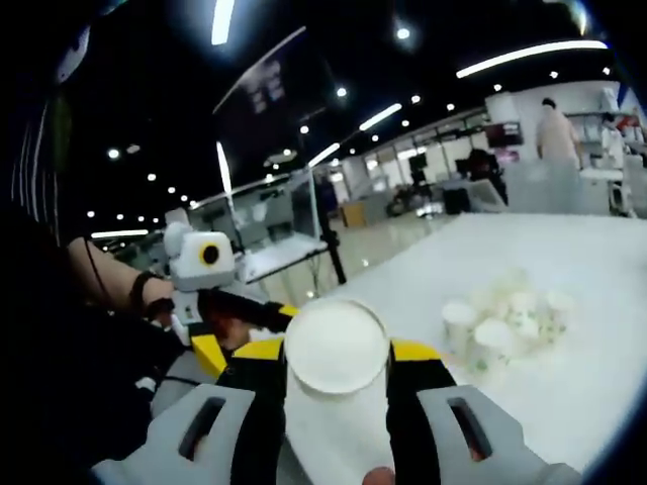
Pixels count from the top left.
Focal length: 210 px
Q1. Along the viewing direction, how far away is pixel [398, 117]? (Unit: metres) Just the number.
A1. 4.67

Q2. Please estimate how far pixel [319, 123] lies from pixel [351, 128]. (Unit: metres) Just the number.
A2. 0.92

Q3. What's the range from the camera to pixel [395, 364]? (Unit: metres) Just the number.
A3. 0.08

Q4. Next: depth of pixel [337, 159] minus depth of pixel [319, 123]. (Unit: metres) Just the number.
A4. 1.06

Q5. Depth of pixel [351, 128] from the viewer? (Unit: metres) Just the number.
A5. 4.70

Q6. i need the depth for pixel [514, 289]
(Unit: metres) Just the number.
A6. 0.26

Q7. Compute the depth of pixel [371, 423] in camera coordinates. (Unit: metres) Just the number.
A7. 0.21

